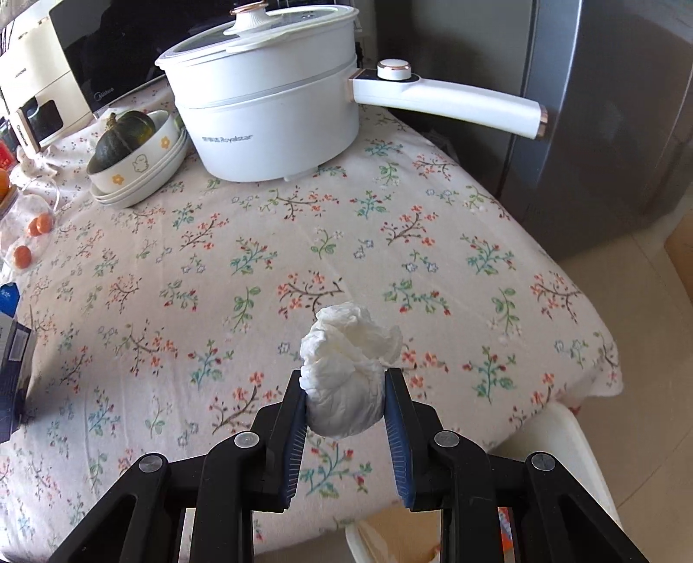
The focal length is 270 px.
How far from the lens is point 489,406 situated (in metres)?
0.183

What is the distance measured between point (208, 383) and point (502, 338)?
22.9cm

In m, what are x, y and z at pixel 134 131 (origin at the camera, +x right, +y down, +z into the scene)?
(-0.288, -0.214, 0.301)

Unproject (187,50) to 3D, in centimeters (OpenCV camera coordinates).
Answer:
(-18.3, -27.6, 23.8)

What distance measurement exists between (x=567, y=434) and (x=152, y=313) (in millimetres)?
404

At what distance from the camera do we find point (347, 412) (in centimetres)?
10.0

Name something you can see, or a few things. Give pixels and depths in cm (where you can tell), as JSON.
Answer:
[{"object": "crumpled white tissue wad", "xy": [346, 372], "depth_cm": 10.4}, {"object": "grey fridge", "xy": [606, 129]}, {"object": "white electric pot", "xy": [269, 112], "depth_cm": 25.2}, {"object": "long handle", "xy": [455, 101], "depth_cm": 24.8}]

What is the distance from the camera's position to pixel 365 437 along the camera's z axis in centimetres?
18.3

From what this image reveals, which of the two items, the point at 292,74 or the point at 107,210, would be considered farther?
the point at 107,210

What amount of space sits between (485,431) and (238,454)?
168mm

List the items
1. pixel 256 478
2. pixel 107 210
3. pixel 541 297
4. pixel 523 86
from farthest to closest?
pixel 107 210
pixel 523 86
pixel 541 297
pixel 256 478

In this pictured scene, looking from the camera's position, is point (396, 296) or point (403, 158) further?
point (403, 158)

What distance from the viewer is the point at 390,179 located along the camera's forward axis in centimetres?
32.3

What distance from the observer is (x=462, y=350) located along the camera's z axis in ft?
0.685

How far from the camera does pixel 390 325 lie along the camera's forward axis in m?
0.227

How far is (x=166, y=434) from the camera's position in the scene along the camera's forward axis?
191mm

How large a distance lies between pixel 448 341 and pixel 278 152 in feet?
0.811

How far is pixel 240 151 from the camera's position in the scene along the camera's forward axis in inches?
11.31
